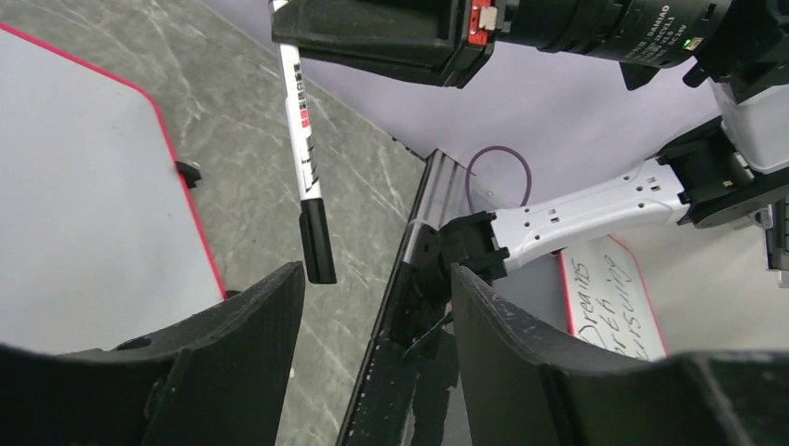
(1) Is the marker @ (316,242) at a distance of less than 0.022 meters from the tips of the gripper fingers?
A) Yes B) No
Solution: B
